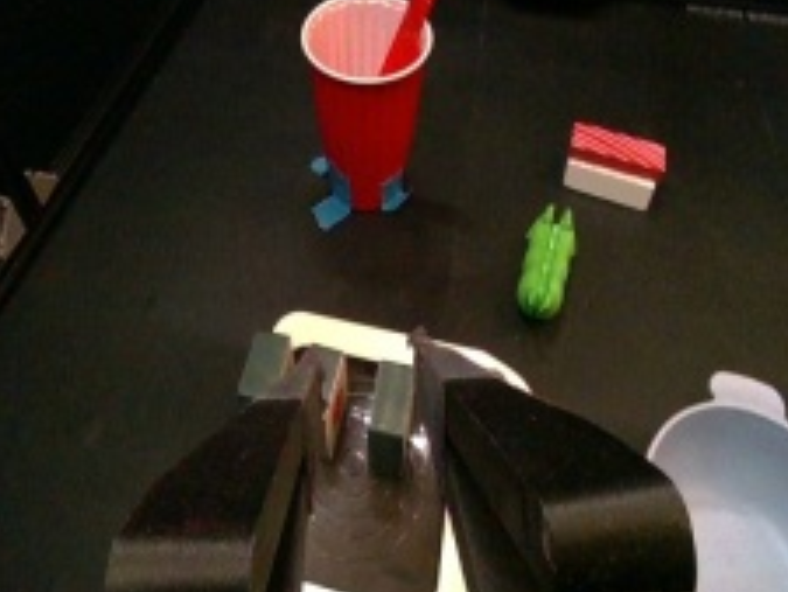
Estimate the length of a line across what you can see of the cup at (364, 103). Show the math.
Real size: about 7.8 cm
Opposite edges: (316, 111), (417, 95)
Size in pixels = sqrt((417 - 316)^2 + (111 - 95)^2) = 102 px
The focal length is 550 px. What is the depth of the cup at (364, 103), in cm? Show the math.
Distance from the camera = focal length * real size / size in pixels = 550 * 7.8 / 102 = 42.1 cm
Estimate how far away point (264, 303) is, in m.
0.43
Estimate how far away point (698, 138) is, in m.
0.51
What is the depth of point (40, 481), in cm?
36.6
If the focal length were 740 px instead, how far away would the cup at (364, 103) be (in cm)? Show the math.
Distance from the camera = focal length * real size / size in pixels = 740 * 7.8 / 102 = 56.6 cm
